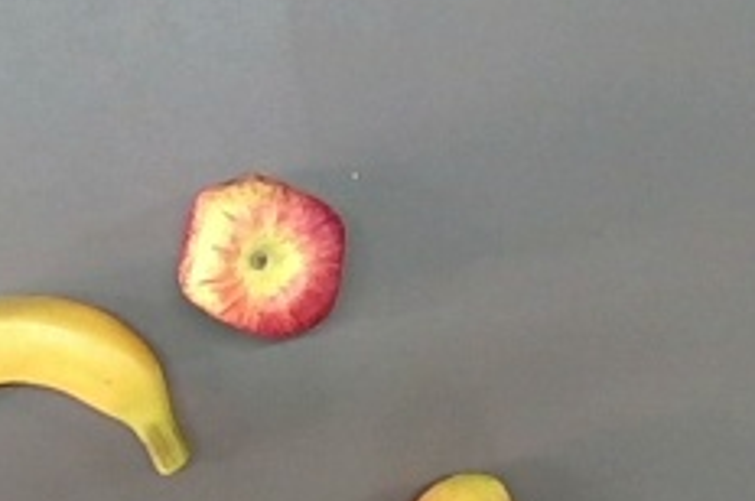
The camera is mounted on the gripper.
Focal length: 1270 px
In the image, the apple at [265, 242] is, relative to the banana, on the right.
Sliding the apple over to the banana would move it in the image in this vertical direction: down.
